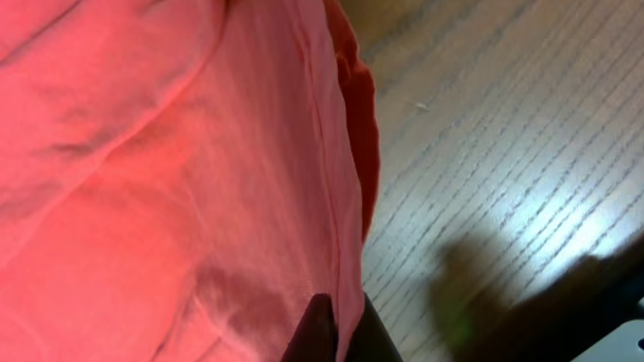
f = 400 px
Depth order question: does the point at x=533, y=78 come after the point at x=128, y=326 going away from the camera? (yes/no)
no
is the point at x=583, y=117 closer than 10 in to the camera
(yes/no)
yes
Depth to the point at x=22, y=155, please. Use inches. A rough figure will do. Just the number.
9
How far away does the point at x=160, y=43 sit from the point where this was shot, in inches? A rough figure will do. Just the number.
8
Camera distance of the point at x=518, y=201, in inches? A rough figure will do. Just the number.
8
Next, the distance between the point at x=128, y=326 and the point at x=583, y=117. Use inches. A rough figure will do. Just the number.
11
